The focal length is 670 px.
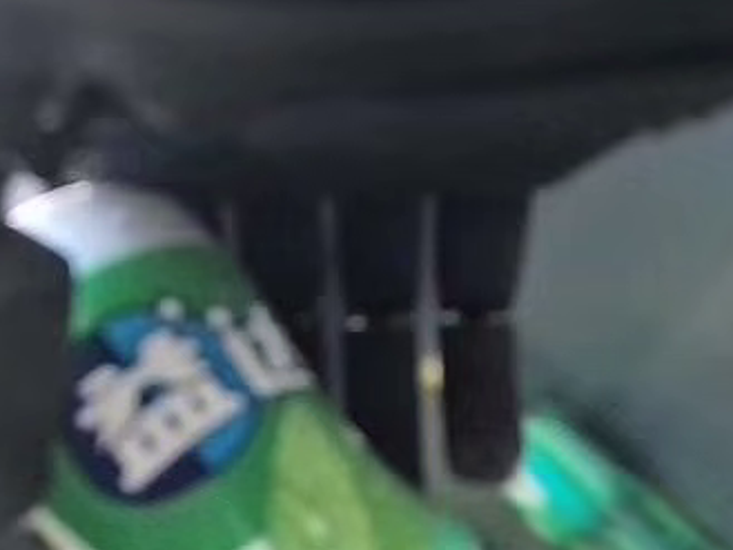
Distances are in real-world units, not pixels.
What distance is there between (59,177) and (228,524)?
4.7 cm

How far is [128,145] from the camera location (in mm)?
75

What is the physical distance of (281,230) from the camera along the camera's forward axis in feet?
0.341

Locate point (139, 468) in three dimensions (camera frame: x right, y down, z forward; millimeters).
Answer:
(-27, 23, 78)

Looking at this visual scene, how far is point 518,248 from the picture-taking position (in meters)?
0.118

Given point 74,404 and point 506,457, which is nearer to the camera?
point 74,404

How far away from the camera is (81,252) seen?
8.6 centimetres

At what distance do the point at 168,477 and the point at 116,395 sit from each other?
0.039 ft

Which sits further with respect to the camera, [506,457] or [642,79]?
[506,457]

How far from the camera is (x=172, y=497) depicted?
7.7 centimetres

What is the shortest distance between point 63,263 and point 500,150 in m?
0.046

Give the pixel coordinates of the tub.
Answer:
[246,495]

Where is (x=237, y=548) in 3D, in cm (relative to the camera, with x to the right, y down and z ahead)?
(-1.5, 3.1, 7.5)

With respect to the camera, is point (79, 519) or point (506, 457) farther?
point (506, 457)

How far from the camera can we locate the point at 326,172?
0.077 meters

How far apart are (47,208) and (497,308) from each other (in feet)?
0.247

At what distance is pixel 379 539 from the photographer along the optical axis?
7.8 cm

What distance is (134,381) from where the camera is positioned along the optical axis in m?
0.082
